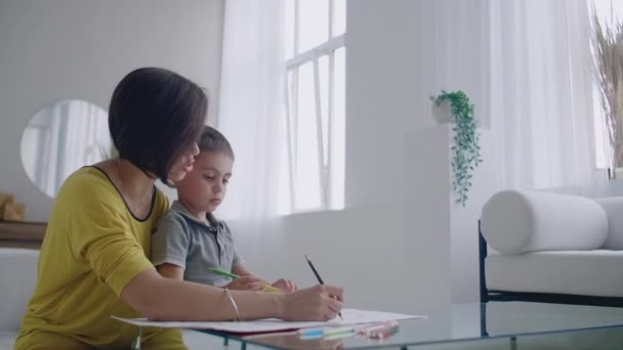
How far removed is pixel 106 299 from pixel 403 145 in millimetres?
3558

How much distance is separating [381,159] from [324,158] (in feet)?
2.98

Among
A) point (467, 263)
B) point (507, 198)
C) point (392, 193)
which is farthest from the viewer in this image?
point (392, 193)

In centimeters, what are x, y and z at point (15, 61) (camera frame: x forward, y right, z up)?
(586, -278, 106)

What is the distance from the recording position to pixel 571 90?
11.3 ft

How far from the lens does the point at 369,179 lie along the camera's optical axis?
4766 mm

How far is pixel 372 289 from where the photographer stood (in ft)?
14.6

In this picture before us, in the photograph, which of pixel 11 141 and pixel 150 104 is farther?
pixel 11 141

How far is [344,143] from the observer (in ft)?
16.9

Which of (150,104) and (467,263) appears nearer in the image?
(150,104)

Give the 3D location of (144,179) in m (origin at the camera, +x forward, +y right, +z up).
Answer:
(1.16, -0.31, -0.01)

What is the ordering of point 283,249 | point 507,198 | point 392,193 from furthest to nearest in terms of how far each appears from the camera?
1. point 283,249
2. point 392,193
3. point 507,198

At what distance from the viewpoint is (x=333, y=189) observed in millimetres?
5367

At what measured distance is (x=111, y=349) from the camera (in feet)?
3.73

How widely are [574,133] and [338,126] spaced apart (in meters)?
2.31

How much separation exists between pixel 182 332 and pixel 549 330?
0.64 m

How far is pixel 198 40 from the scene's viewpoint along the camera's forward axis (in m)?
6.93

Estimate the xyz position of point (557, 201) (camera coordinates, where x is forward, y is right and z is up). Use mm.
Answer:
(2625, 1037, -110)

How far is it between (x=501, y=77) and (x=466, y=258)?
1.12 metres

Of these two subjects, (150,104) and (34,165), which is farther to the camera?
(34,165)

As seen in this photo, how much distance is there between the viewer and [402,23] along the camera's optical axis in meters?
4.55

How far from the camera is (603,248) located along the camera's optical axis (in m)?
2.88

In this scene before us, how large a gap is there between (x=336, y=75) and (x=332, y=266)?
5.63 ft
